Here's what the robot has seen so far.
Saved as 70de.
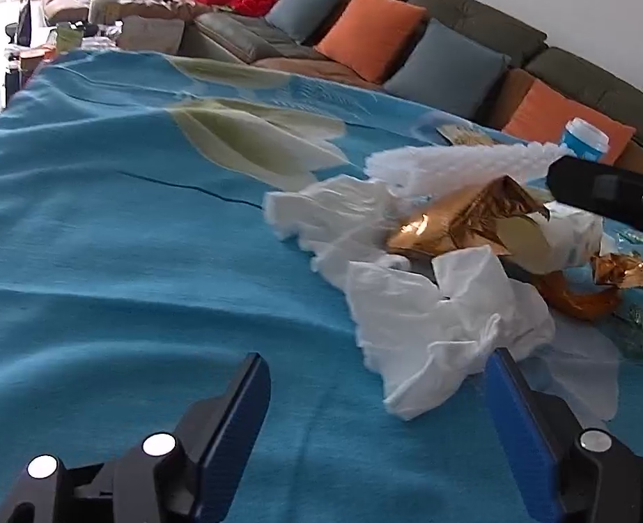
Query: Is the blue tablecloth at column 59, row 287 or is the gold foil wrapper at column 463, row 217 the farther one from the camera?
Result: the gold foil wrapper
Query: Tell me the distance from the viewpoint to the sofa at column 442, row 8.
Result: 60.6 in
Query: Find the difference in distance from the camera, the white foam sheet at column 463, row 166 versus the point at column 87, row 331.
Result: 2.9 in
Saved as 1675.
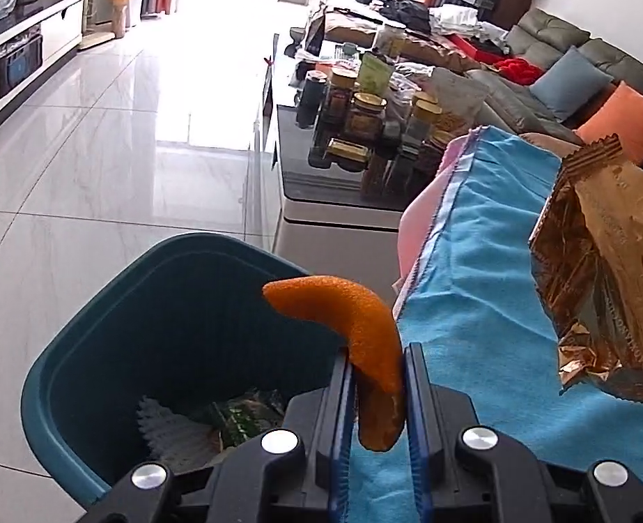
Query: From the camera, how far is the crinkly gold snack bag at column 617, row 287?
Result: 5.2 in
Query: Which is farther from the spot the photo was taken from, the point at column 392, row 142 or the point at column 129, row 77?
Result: the point at column 129, row 77
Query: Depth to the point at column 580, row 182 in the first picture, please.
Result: 5.2 in
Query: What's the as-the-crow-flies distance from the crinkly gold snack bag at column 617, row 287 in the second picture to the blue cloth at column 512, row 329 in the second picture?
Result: 3.9 in
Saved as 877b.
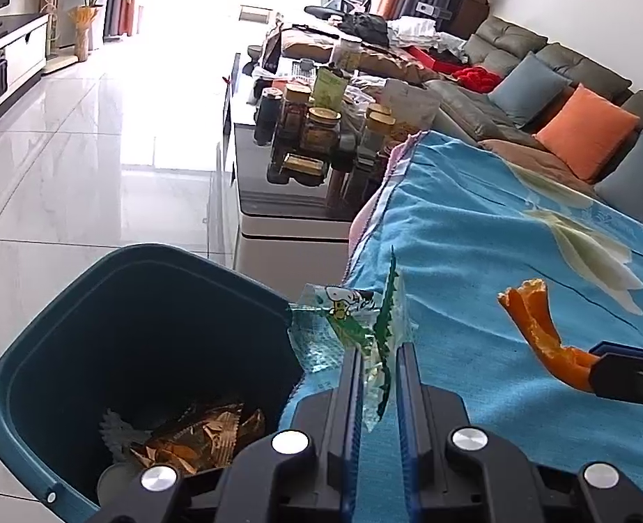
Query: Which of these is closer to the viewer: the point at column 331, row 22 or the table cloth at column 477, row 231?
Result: the table cloth at column 477, row 231
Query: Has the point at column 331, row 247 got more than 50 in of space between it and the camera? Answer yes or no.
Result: no
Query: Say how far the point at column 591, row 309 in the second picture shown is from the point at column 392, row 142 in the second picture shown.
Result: 36.2 in
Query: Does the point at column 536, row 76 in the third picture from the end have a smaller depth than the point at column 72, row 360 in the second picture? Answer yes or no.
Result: no
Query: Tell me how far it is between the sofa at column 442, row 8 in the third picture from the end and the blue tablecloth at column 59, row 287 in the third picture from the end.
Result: 73.3 in
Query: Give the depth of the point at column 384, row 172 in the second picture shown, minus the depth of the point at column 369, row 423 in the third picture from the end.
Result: 33.4 in
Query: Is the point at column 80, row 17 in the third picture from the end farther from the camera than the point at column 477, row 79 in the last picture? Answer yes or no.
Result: no
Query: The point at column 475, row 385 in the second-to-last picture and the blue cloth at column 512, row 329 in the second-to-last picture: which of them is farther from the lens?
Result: the blue cloth at column 512, row 329 in the second-to-last picture
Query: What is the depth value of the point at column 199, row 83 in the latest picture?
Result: 94.4 in
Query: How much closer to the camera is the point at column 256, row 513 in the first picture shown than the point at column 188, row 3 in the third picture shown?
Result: 144.5 in
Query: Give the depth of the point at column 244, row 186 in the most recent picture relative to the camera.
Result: 35.8 in
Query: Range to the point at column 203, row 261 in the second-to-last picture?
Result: 11.5 in
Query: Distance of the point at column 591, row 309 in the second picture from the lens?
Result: 5.7 in
